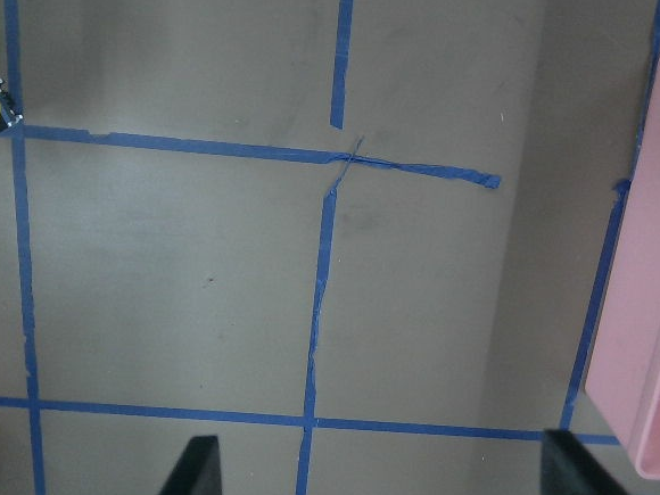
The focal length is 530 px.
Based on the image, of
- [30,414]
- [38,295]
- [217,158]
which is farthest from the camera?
[30,414]

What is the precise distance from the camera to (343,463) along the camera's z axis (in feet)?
1.603

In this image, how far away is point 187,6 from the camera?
1.268 ft

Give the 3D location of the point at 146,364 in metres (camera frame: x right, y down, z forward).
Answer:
(-0.160, 0.102, 0.460)

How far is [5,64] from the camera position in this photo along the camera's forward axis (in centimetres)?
39.5

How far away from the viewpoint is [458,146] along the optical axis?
16.36 inches

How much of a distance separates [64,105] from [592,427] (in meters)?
0.529

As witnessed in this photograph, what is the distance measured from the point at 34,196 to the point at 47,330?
11.5 centimetres

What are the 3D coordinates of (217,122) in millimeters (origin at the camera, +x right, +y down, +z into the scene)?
(-86, -96, 408)

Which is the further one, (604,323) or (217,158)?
(604,323)

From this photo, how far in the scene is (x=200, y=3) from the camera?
386mm

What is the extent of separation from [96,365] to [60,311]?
5.6cm

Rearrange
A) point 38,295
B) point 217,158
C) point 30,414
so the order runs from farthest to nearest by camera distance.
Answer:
point 30,414, point 38,295, point 217,158

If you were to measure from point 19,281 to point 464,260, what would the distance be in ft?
1.211

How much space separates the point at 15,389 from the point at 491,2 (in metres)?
0.504

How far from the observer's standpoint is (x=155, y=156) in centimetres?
41.4

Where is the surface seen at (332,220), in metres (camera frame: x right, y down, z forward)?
(0.002, -0.022, 0.429)

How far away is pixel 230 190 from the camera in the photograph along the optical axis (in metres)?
0.422

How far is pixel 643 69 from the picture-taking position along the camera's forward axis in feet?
1.320

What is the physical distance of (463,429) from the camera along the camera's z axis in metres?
0.481

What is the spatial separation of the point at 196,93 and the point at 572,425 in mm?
437

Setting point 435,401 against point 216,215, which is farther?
point 435,401
